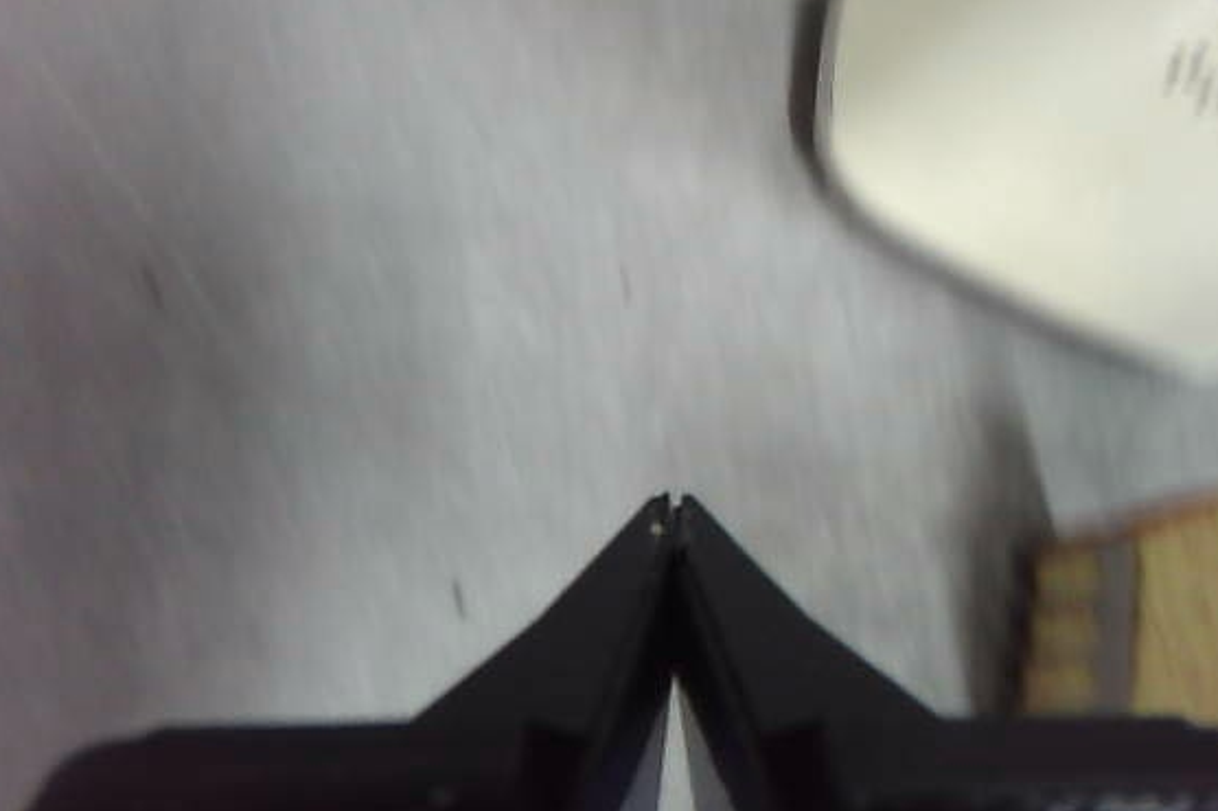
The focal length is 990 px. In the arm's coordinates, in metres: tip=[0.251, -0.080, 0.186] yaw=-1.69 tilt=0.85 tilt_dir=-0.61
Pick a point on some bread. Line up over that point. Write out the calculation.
Bread: at (1192, 623)
Going straight down, the gripper lands at: (372, 647)
Gap right in the image ≈ 0.245 m
Gap up in the image ≈ 0.008 m
Image right, in the arm's axes = (cos(yaw), sin(yaw)) = (cos(-1.69), sin(-1.69)) = (-0.119, -0.993)
Image up, in the arm's axes = (-sin(yaw), cos(yaw)) = (0.993, -0.119)
Move = gap right * image right + gap up * image up = 0.245 * (-0.119, -0.993) + 0.008 * (0.993, -0.119) = (-0.021, -0.244) m
Target = tip + move = (0.251, -0.080) + (-0.021, -0.244) = (0.230, -0.324) m
Distance to move = sqrt((-0.021)^2 + (-0.244)^2) = 0.245 m
Lined up to begin with (within 0.02 m)? 0.245 >= 0.02, so no
